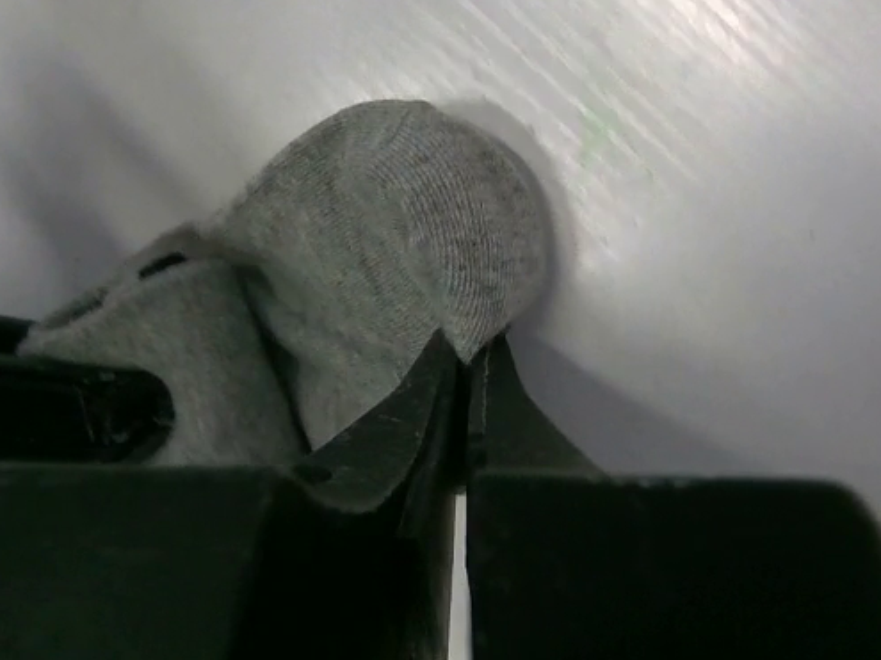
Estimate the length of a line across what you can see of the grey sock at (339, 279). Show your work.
Real span ≈ 8.7 cm
Edges: (174, 397), (512, 157)
Apparent span = √((512 − 174)² + (397 − 157)²) = 415 px
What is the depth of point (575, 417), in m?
0.141
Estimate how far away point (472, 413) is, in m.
0.098
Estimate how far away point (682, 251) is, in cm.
12.7
